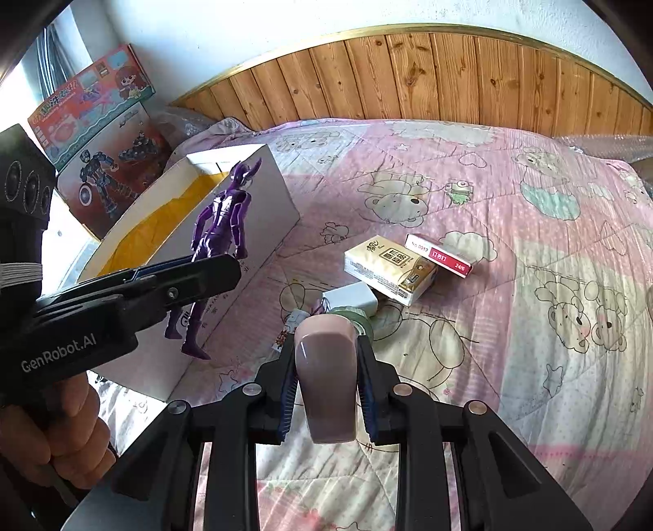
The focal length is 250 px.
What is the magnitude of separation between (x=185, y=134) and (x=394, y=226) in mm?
784

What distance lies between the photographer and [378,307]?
22.7cm

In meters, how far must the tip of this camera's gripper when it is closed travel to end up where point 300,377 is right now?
0.04

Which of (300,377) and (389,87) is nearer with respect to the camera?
(300,377)

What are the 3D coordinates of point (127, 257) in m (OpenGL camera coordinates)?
(-0.337, 0.018, -0.333)

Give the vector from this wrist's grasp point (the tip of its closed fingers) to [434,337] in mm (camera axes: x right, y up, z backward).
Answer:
(96, -25, -70)

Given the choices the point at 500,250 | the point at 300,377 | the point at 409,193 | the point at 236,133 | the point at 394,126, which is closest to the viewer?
the point at 300,377

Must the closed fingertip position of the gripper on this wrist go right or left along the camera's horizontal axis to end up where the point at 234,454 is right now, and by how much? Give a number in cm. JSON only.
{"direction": "left", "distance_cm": 2.4}

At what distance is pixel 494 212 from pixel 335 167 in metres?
0.26

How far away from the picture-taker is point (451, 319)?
20.3 centimetres

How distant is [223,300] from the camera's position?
27.0 cm

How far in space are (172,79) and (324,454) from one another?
3.468 feet

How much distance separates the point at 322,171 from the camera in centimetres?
39.6

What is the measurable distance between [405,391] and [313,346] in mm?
38

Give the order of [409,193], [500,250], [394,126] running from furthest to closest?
1. [394,126]
2. [409,193]
3. [500,250]

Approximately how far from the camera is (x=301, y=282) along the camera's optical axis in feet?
0.91

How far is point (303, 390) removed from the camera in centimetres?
9.5

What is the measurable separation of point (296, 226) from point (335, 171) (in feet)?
0.42

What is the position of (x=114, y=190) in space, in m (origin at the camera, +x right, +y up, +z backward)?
(-0.683, 0.251, -0.576)

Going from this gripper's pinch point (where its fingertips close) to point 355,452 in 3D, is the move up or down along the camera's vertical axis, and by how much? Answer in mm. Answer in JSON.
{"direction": "down", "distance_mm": 107}

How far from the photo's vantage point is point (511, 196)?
26.0 cm

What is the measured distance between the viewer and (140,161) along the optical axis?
2.037ft

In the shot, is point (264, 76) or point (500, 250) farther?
point (264, 76)

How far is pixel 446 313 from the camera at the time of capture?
20.7 centimetres

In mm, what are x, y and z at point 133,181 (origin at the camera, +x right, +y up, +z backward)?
(-637, 287, -626)

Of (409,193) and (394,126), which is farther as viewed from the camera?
(394,126)

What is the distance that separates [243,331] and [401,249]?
0.607 ft
